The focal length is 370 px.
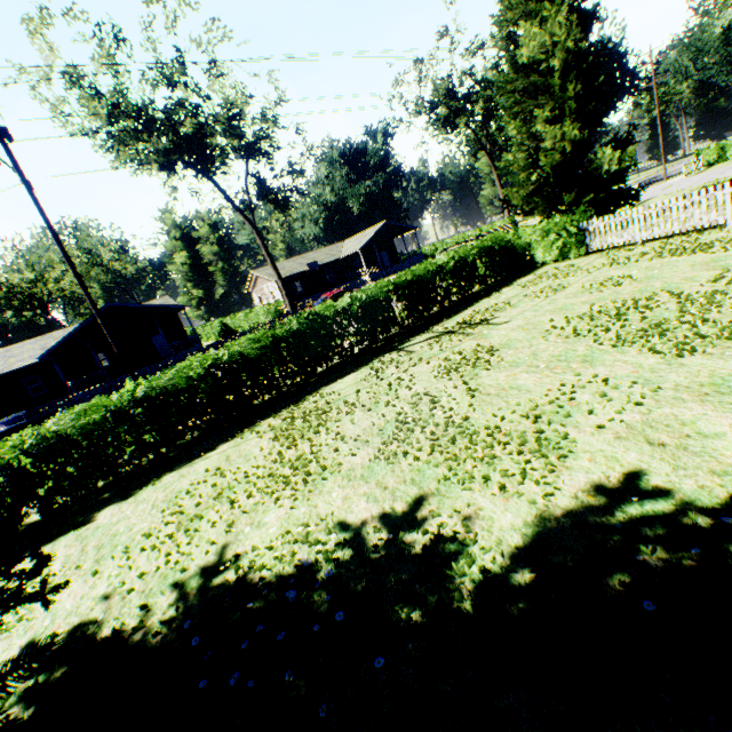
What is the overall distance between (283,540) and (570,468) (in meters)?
3.68

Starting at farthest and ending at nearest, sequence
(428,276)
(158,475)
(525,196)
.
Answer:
(525,196) → (428,276) → (158,475)

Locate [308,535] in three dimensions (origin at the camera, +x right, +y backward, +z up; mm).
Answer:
(-743, -4707, -2184)

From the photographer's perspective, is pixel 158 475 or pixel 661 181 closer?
pixel 158 475

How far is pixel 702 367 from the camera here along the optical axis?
519 centimetres

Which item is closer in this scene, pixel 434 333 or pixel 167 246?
pixel 434 333

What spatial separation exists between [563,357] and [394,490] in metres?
4.34

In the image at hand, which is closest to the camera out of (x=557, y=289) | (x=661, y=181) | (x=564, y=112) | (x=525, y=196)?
(x=557, y=289)

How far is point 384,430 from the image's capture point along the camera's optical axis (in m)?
6.79

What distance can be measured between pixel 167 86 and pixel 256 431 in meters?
24.6

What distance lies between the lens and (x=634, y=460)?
402cm

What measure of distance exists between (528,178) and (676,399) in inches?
739

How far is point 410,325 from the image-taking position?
582 inches

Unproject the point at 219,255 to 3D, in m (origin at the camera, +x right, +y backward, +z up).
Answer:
(-31.20, -77.69, 23.43)

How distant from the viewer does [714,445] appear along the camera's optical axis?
384 centimetres

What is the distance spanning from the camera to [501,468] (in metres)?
4.66

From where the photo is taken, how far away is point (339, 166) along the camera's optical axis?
65.2m

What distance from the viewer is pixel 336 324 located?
508 inches

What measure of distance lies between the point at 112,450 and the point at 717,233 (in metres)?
19.2

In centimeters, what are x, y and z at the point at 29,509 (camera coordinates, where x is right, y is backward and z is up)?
(-785, -853, -335)

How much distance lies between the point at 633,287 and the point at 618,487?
7974mm

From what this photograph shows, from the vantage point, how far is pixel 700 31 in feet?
201

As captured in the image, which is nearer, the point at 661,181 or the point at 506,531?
the point at 506,531
